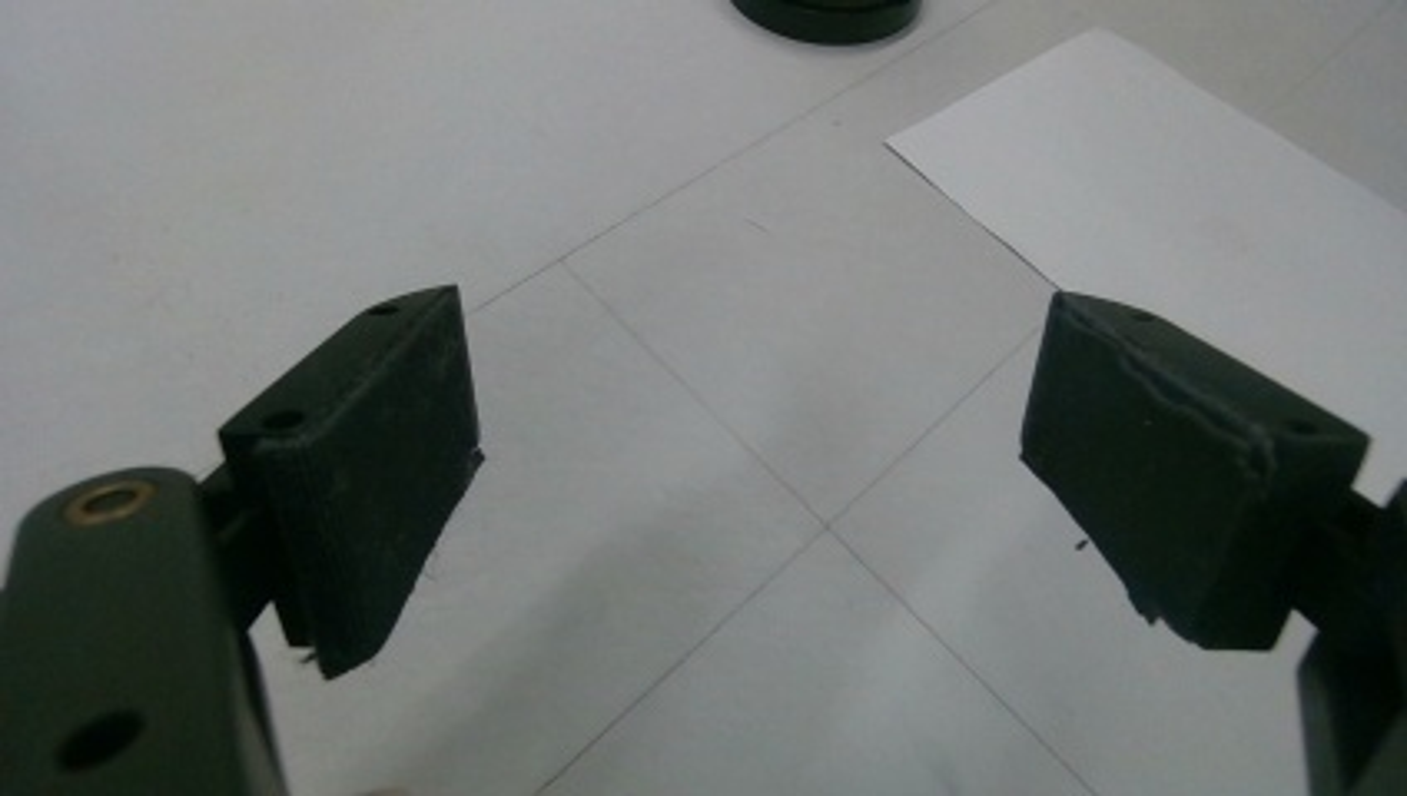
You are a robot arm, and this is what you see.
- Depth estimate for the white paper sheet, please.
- Close to 202 mm.
